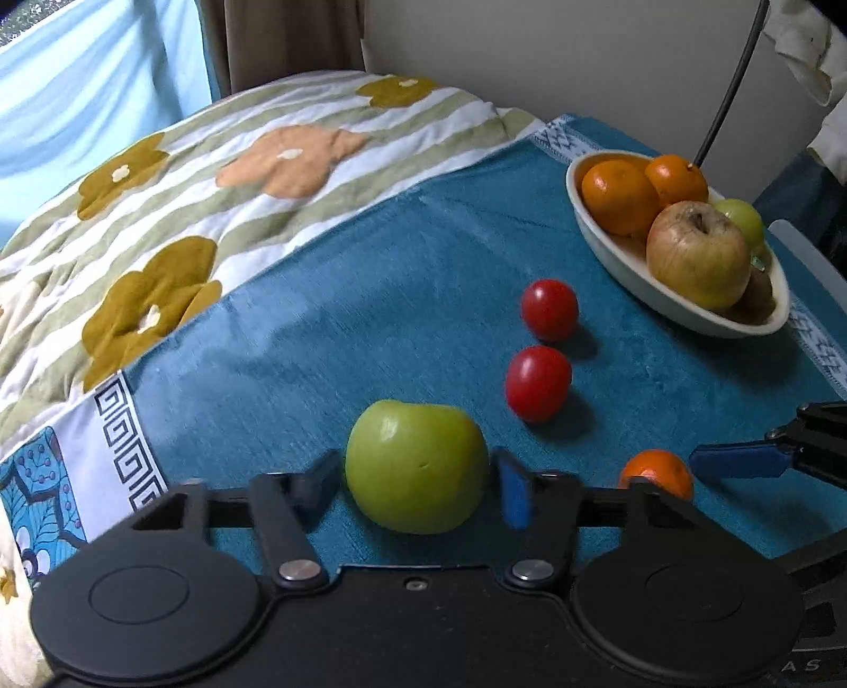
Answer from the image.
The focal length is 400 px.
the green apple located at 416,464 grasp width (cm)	5
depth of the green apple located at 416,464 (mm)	117
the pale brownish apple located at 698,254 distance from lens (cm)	17
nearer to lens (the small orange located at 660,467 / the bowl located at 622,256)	small orange
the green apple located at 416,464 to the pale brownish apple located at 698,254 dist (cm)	19
